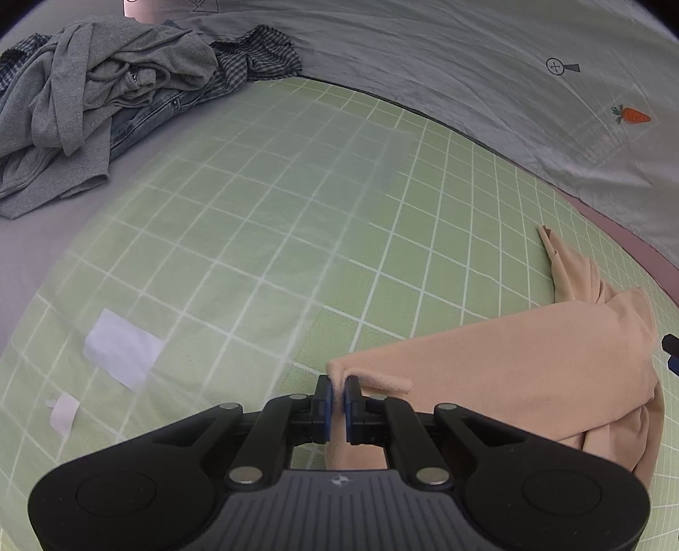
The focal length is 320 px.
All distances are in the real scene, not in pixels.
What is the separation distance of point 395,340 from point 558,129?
17.18 inches

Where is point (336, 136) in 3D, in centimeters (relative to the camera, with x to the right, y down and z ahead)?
(-0.2, -19.7, 32.6)

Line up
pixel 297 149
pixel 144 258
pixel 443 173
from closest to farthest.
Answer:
pixel 144 258
pixel 297 149
pixel 443 173

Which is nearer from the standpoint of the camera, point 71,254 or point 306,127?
point 71,254

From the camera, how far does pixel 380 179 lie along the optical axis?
0.988 ft

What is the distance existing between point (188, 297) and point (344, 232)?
0.440ft

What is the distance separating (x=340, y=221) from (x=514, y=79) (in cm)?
36.9

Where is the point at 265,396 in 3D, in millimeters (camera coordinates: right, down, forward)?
(-44, 54, 184)

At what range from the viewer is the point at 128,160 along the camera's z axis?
252 millimetres

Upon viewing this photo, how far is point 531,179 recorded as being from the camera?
39.7 centimetres

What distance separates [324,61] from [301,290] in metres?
0.405

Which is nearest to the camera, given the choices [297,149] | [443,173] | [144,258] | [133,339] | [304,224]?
[133,339]

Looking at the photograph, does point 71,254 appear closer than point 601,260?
Yes

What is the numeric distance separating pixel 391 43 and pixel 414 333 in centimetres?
43.3

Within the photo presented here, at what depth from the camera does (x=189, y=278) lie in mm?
209

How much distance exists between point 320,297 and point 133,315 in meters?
0.135

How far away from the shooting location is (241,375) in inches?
7.36

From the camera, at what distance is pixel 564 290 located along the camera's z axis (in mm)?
264

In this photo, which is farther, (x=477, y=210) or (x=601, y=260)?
(x=601, y=260)

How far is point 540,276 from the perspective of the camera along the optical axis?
0.294 metres

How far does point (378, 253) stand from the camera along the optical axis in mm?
255

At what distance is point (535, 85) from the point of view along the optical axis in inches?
12.05

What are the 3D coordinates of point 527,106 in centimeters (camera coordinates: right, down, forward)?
(28.4, -30.3, 33.9)
